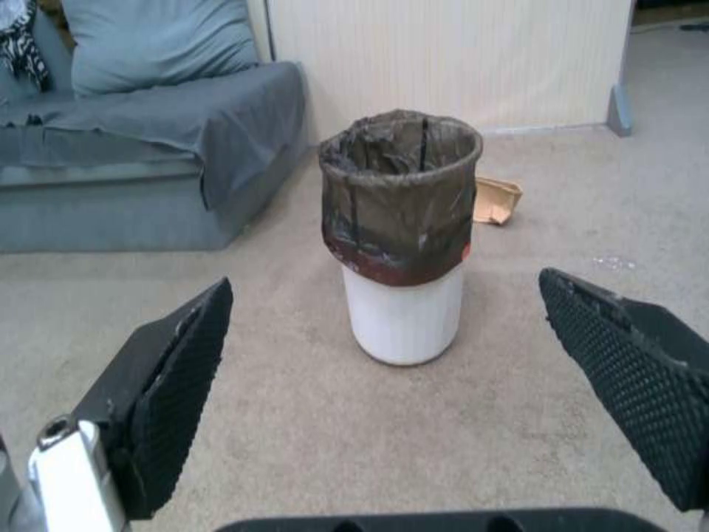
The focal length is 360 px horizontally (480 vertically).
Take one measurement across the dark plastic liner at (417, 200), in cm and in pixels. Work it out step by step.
Physical span ≈ 20.0 cm
Opposite edges: (322, 188), (472, 207)
Span in the image = √((472 − 322)² + (207 − 188)²) = 151 px
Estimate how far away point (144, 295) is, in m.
0.86
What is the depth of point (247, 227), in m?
1.11
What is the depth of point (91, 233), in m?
1.09
